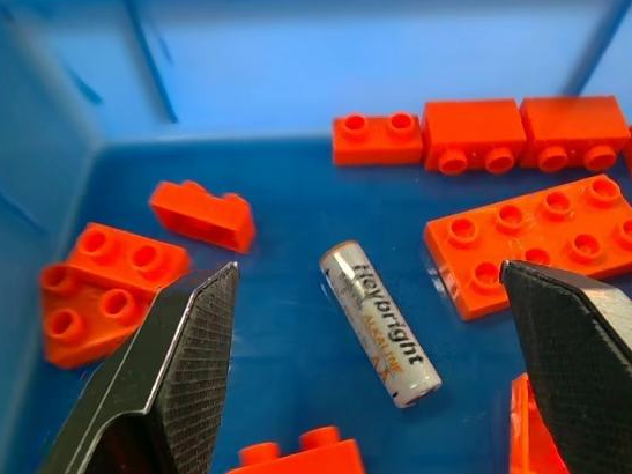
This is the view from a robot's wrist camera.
The point at x=252, y=343 to the battery at x=380, y=339, how far? No need to be exact. Write numbers in words.

thirty-nine millimetres

Estimate depth: the point at x=97, y=86. No need to be exact. Write numbers in words.

one hundred fifty-six millimetres

how much behind the point at x=534, y=325 is the point at x=331, y=326
No need to be exact. Write numbers in words.

fifty-two millimetres

The point at x=552, y=353 or the point at x=252, y=343: which one is farther away from the camera?

the point at x=252, y=343

How much is the distance from the point at x=316, y=340 to the point at x=218, y=224? No need to be exact. Write numbers in words.

forty-seven millimetres

What is the Euclidean distance between the point at x=534, y=325 and the point at x=331, y=326? No need to be exact. Write numbers in words.

sixty-five millimetres

